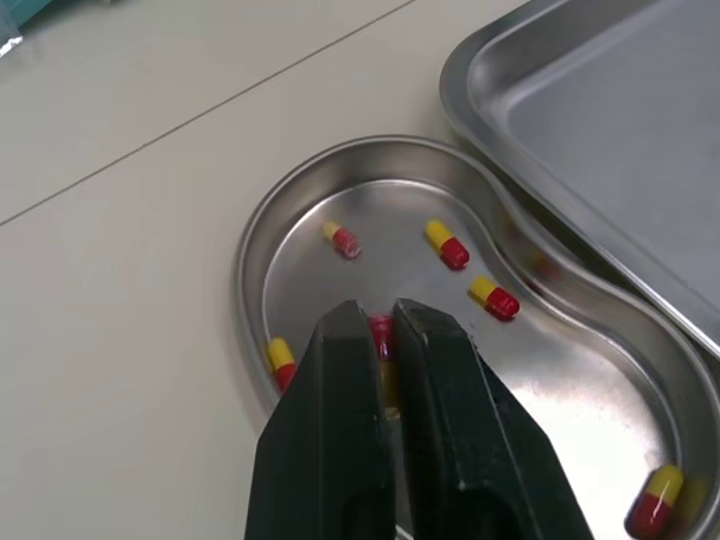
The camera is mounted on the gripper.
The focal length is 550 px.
pixel (702, 0) range from camera:
11.1 in
depth separation pixel (602, 248) to pixel (543, 18):
2.6 in
est. distance pixel (460, 159) to pixel (690, 138):
4.0 in
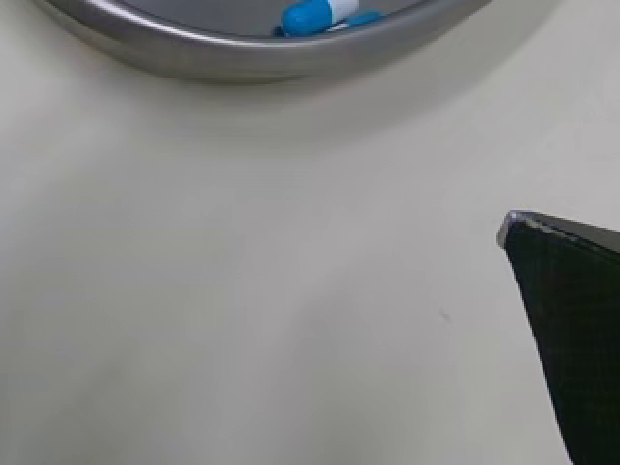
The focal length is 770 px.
pixel (126, 28) range from camera:
5.6 in
depth separation pixel (534, 328) to pixel (269, 283):
1.9 in
est. distance pixel (385, 350) to pixel (220, 230):
1.5 in
